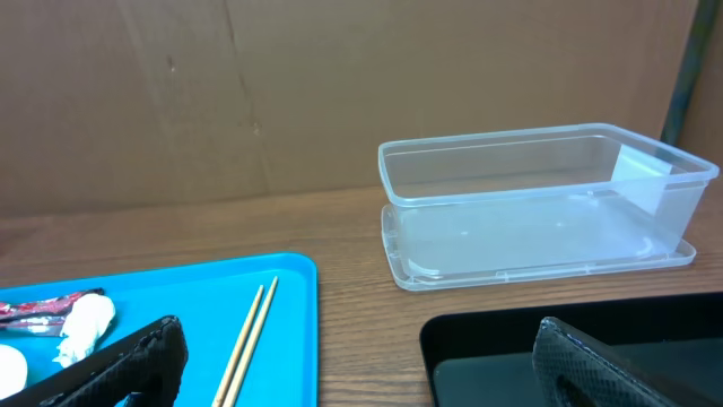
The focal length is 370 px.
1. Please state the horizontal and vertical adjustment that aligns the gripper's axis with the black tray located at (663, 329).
24.8 cm to the right and 14.6 cm down
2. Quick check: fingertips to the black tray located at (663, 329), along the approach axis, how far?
Approx. 15.6 cm
